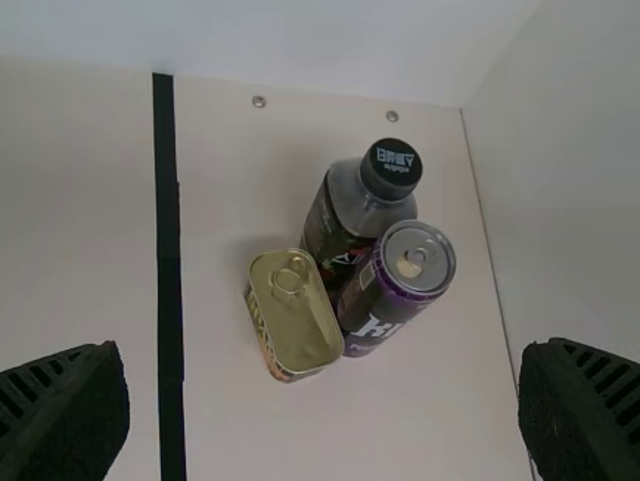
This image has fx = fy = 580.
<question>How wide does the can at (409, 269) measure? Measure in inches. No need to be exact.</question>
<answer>2 inches</answer>
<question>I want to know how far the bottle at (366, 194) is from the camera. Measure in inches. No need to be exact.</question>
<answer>16 inches</answer>
